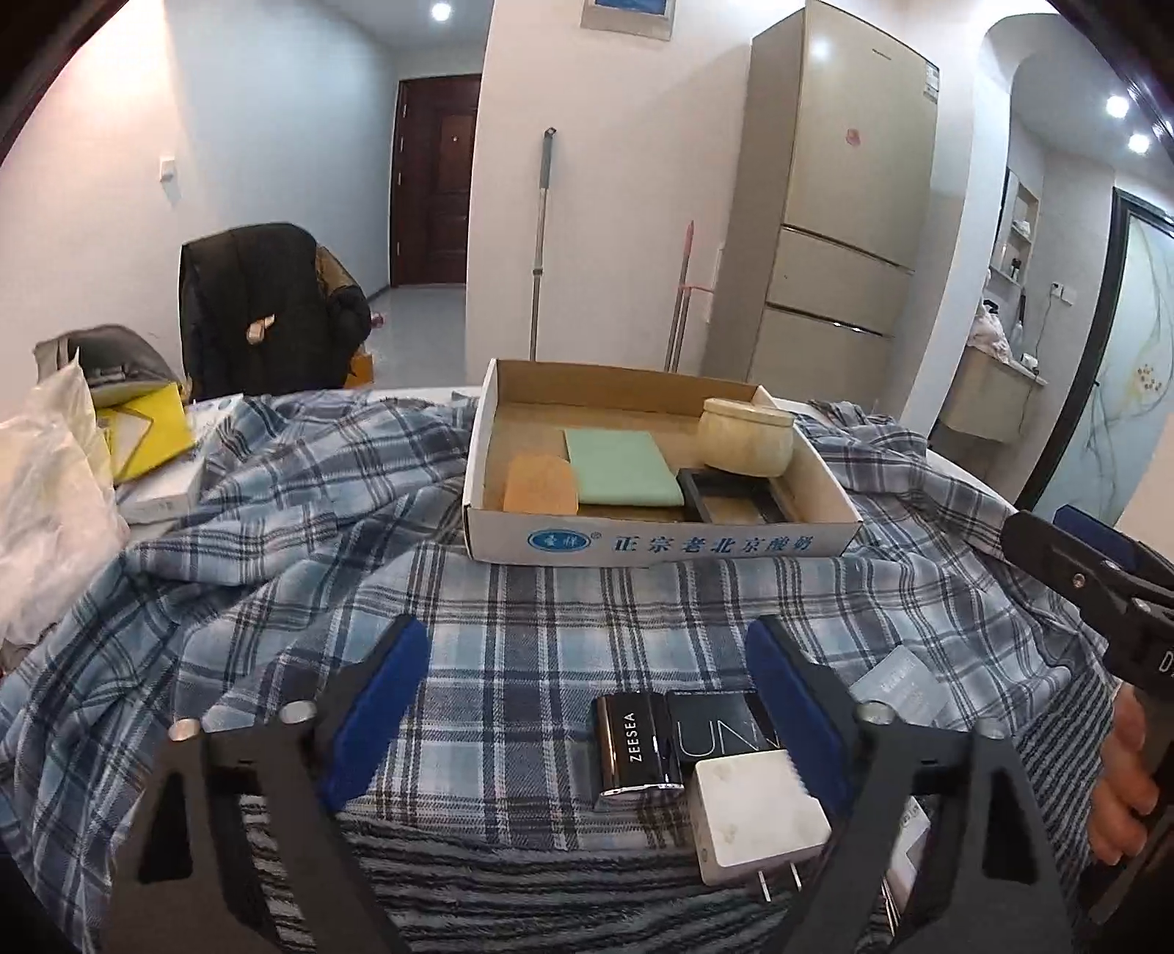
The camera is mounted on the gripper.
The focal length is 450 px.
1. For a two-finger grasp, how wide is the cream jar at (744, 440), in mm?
The cream jar at (744, 440): about 50 mm.
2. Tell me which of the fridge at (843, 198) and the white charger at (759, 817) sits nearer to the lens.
the white charger
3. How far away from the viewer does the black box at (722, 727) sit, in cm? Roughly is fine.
Its depth is about 16 cm.
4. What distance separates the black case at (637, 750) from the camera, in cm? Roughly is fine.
14 cm.
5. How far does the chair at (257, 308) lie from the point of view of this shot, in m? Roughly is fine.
Looks like 0.98 m.
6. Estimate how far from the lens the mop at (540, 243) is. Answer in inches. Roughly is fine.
Depth: 56 in.
